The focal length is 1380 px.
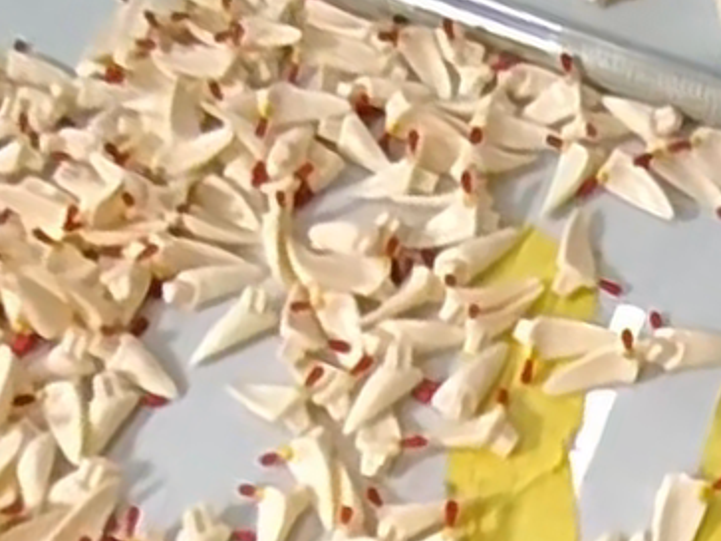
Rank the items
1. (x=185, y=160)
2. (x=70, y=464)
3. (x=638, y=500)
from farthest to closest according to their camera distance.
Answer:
(x=185, y=160) → (x=70, y=464) → (x=638, y=500)

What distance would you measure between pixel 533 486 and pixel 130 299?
0.243 ft

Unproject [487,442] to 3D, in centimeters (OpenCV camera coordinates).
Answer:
(1.9, 2.6, 20.5)

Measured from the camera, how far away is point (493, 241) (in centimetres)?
22.7

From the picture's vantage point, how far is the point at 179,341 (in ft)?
0.762

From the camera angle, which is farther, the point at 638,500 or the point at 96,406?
the point at 96,406

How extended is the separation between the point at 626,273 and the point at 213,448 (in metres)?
0.071

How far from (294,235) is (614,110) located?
5.9 centimetres

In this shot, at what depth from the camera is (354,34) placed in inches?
10.08

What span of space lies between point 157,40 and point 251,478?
0.292ft

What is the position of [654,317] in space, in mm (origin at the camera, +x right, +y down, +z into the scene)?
(46, 7, 212)

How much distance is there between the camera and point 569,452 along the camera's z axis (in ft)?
0.672

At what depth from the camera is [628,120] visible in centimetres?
23.3

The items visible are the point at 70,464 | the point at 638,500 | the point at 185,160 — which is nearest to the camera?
the point at 638,500

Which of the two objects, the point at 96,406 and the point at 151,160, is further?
the point at 151,160

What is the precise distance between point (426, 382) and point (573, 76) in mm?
61

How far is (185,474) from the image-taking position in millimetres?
216

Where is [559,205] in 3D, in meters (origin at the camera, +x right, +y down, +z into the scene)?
(0.033, -0.011, 0.229)

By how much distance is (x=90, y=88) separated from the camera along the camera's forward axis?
0.856ft

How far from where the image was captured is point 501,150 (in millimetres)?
236

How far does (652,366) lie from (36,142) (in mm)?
119

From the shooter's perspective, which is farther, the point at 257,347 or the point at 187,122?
the point at 187,122

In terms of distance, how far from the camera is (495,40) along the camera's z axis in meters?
0.245
